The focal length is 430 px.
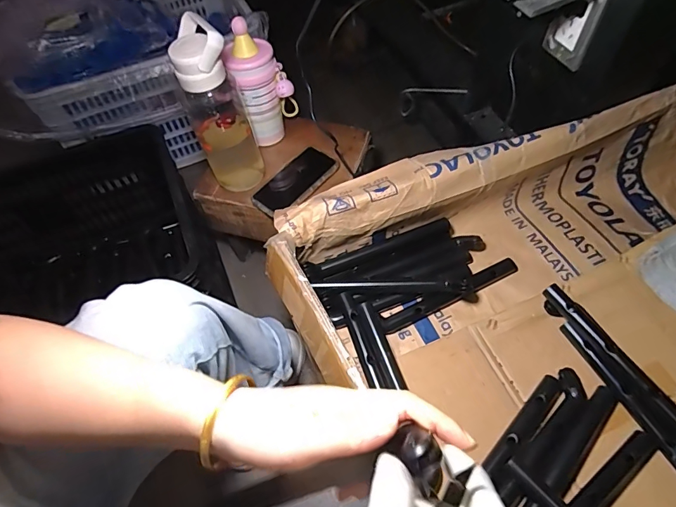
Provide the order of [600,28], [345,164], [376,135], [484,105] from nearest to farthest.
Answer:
[600,28], [345,164], [484,105], [376,135]

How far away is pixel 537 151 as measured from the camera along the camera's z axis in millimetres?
619

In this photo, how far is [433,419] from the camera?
10.17 inches

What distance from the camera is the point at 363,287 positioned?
0.623 metres

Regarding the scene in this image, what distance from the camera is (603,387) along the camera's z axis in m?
0.539

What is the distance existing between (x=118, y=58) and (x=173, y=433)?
0.863 meters

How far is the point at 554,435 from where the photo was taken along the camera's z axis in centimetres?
51.1

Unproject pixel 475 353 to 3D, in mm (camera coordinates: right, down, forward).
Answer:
(190, 138, 588)

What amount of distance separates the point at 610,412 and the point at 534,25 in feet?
1.935

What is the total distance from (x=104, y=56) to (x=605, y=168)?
3.193 ft

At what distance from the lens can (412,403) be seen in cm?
26.4

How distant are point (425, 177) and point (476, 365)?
10.52 inches

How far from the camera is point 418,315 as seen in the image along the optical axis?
620mm

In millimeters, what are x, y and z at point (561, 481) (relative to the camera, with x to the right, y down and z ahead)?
(257, 263, 490)

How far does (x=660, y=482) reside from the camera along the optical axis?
0.500 metres

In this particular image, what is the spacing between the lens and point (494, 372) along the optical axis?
57.5cm

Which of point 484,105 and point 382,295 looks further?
point 484,105

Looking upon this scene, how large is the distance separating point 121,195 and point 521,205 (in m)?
0.792

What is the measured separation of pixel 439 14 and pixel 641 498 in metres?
1.436

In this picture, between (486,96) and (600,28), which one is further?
(486,96)

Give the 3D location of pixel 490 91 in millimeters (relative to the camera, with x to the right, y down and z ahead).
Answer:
(305, -324, 850)

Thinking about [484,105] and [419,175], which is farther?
[484,105]

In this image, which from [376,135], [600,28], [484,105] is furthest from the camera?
[376,135]
